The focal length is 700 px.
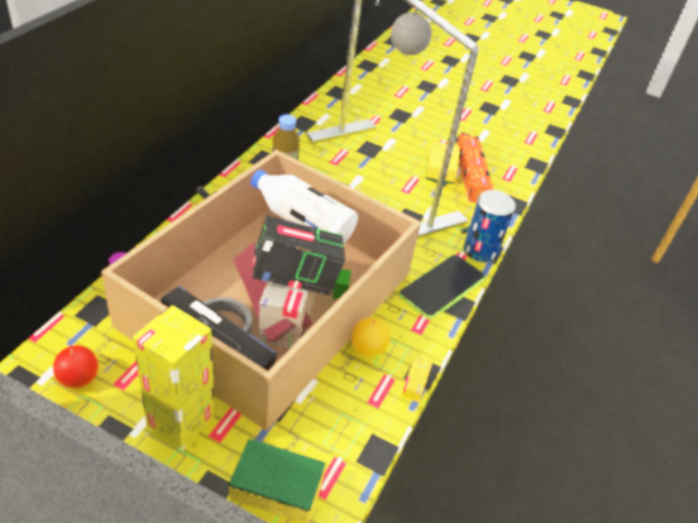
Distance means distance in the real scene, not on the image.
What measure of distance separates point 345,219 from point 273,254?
0.15 metres

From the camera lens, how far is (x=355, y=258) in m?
1.24

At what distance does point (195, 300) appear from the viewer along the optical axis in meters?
1.03

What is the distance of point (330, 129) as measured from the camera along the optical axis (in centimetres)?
150.3

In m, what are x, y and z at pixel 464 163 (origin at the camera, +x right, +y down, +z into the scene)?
(0.239, -0.202, 1.439)

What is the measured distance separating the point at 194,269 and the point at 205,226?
7.9cm

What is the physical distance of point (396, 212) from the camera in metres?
1.15

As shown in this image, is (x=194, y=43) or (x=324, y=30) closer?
(x=194, y=43)

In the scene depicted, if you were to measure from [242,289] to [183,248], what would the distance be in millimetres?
116

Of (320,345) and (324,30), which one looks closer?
(320,345)

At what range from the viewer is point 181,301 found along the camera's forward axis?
40.10 inches

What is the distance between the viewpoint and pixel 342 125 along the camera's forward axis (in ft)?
4.91

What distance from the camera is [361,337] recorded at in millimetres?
1050

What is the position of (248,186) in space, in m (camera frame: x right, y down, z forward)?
(-0.173, -0.130, 1.203)

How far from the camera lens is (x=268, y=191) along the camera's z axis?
1128 millimetres

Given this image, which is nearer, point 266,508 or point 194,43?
point 266,508

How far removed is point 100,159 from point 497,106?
0.94m
